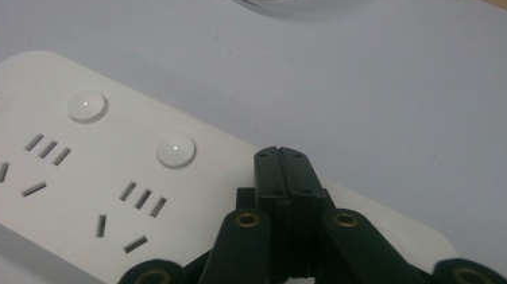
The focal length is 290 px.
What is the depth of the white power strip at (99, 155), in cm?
11.0
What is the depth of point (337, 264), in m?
0.06
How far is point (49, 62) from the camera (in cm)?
12.7
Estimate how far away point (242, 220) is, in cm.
7.4
